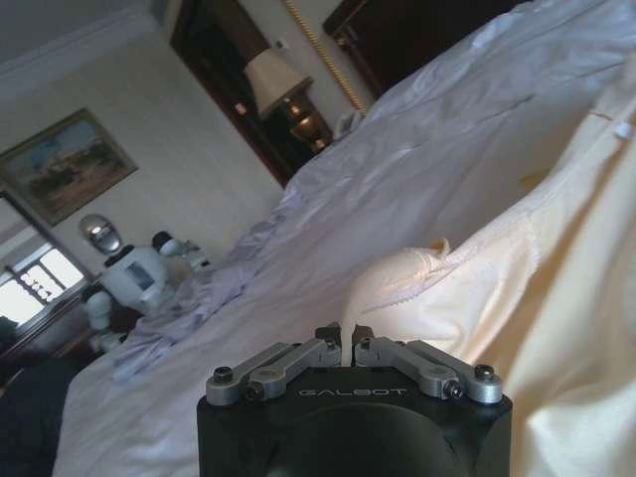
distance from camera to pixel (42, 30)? 9.3 ft
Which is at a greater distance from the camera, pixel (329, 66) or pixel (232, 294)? Pixel (329, 66)
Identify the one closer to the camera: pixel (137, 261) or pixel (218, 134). Pixel (137, 261)
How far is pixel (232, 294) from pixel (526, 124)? 2.2 ft
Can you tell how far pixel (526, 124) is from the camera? 2.0 ft
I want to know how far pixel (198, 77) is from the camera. 11.7 ft
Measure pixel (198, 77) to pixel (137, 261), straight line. 7.7 ft
